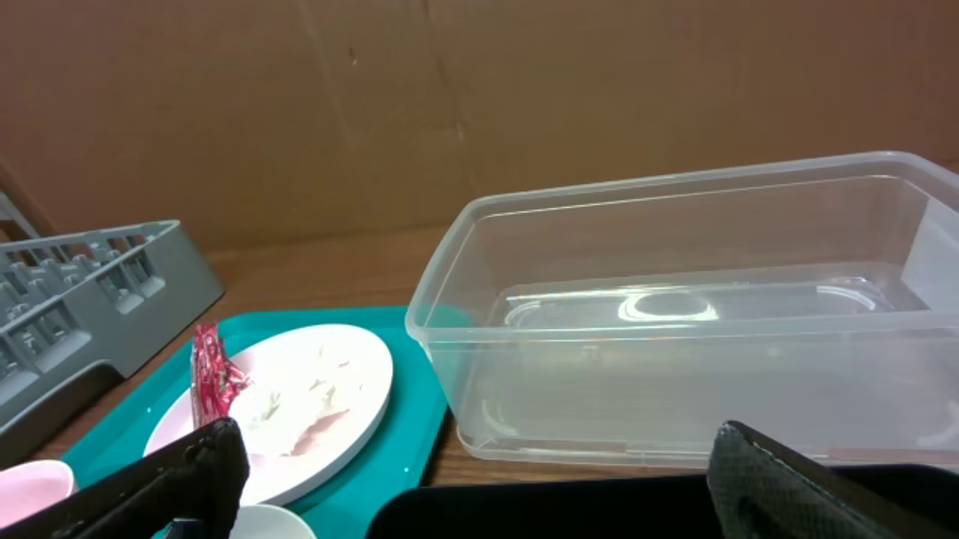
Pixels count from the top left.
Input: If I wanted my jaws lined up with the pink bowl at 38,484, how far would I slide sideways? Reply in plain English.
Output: 294 millimeters to the left, roughly.
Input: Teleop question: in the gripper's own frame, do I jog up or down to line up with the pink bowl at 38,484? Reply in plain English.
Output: Move down.
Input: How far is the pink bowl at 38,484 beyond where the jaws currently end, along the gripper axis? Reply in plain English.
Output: Approx. 160 millimeters.
